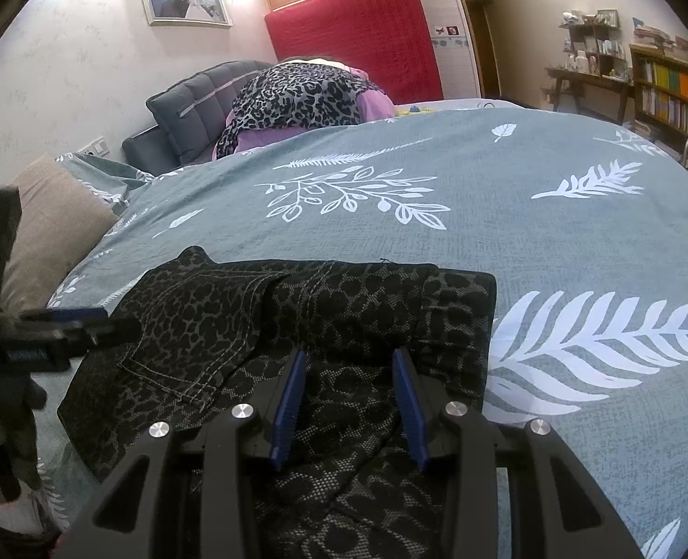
1. What is the depth value of the grey cushion located at (187, 107)?
(1) 68.2 inches
(2) 27.1 inches
(3) 43.0 inches
(4) 17.1 inches
3
2. how much behind the surface at (141, 392) is the surface at (277, 102)
(1) 19.3 inches
(2) 7.8 inches
(3) 12.2 inches
(4) 30.3 inches
4
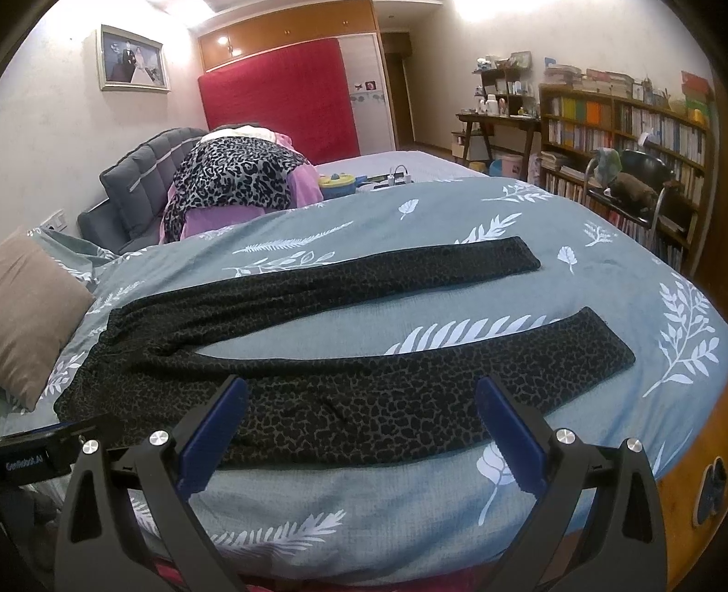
3. What is the depth value of the surface at (303, 116)?
(1) 190.2 inches
(2) 111.7 inches
2
4. how much behind the surface at (165, 159) is the surface at (347, 114)
(1) 61.4 inches
(2) 32.8 inches
1
